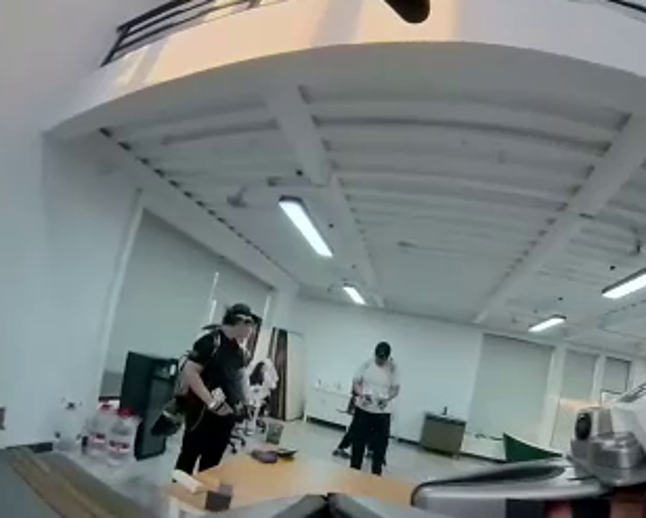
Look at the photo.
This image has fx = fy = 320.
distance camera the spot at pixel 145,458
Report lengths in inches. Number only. 104.5
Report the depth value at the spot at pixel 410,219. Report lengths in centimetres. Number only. 317.4
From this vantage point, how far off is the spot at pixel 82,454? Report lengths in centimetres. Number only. 226.1
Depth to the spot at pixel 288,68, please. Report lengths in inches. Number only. 61.2
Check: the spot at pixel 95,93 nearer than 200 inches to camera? Yes
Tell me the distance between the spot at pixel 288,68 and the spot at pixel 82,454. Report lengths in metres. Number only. 3.605
